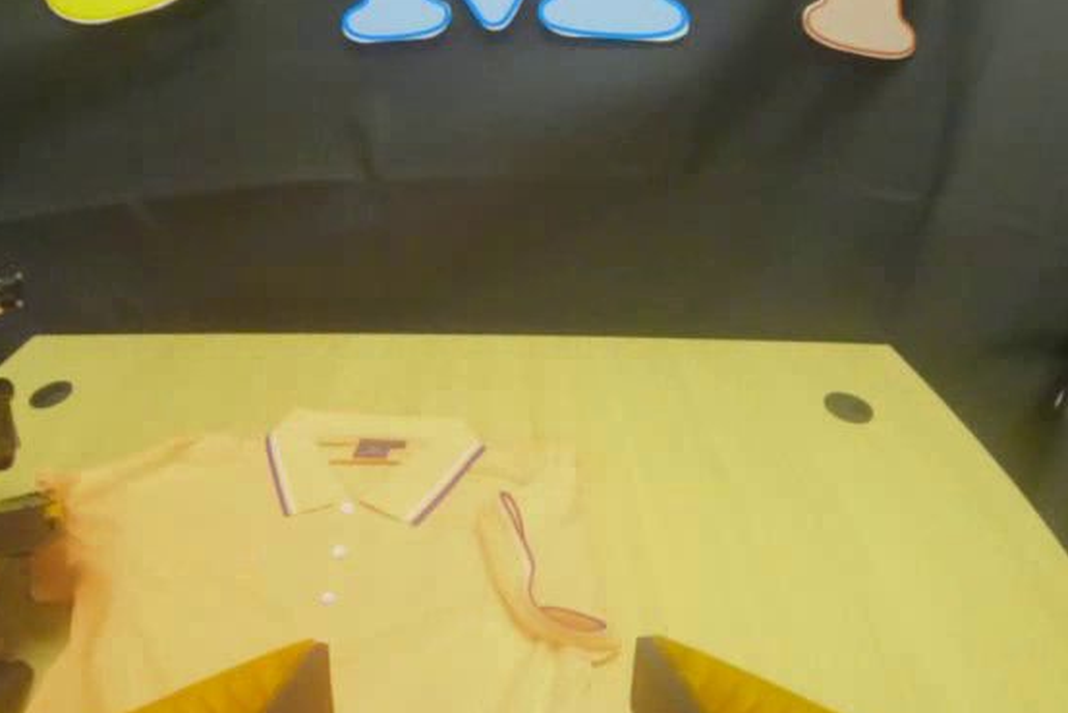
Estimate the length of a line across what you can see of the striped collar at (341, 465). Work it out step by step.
Physical size ≈ 15.6 cm
Edge pixels: (269, 461), (462, 473)
Size in the image = √((462 − 269)² + (473 − 461)²) = 193 px
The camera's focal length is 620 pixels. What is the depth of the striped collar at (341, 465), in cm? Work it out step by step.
Distance from the camera = focal length × physical size / size in the image = 620 × 15.6 / 193 = 50.1 cm
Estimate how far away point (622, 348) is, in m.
0.642
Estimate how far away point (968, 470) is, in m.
0.454
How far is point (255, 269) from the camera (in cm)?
66.7
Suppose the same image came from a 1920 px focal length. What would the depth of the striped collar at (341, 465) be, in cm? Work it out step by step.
Distance from the camera = focal length × physical size / size in the image = 1920 × 15.6 / 193 = 155.2 cm
